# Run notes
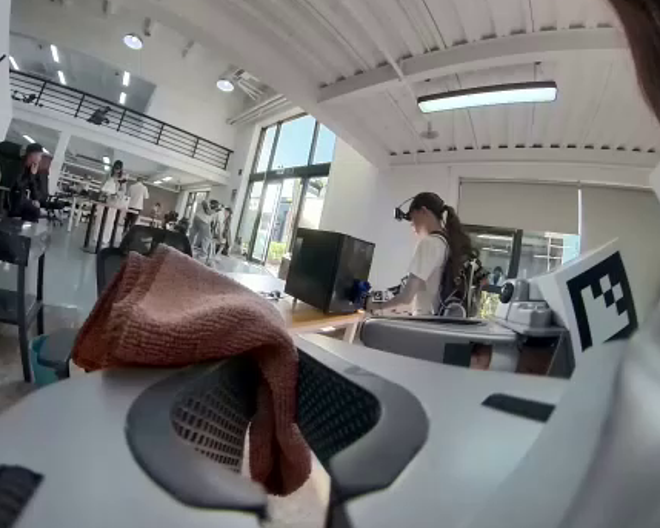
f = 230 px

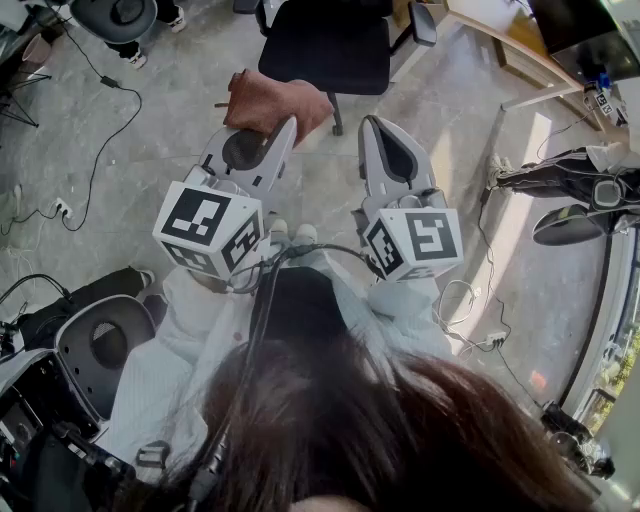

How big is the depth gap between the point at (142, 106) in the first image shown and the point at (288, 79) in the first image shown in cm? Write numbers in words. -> two hundred seventeen centimetres
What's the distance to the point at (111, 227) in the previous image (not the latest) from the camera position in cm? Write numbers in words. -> two hundred sixty-one centimetres
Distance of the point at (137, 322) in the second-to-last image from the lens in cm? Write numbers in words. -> six centimetres
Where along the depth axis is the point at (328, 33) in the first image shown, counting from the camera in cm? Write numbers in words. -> one hundred forty-four centimetres
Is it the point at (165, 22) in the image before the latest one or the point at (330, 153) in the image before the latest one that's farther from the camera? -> the point at (330, 153) in the image before the latest one
